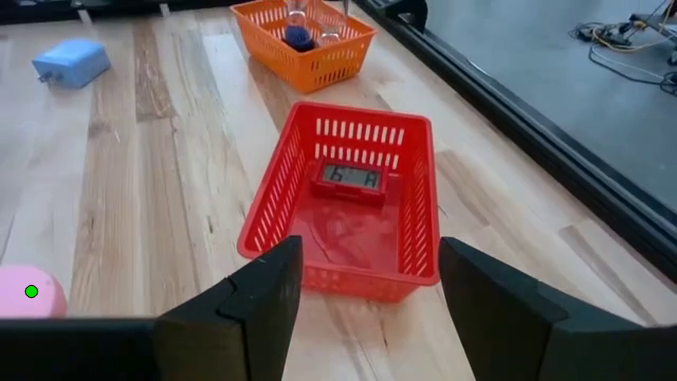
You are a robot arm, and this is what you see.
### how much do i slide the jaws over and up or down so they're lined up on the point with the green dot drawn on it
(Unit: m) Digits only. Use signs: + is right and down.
-0.122, 0.021

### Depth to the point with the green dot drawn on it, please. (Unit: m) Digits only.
0.123

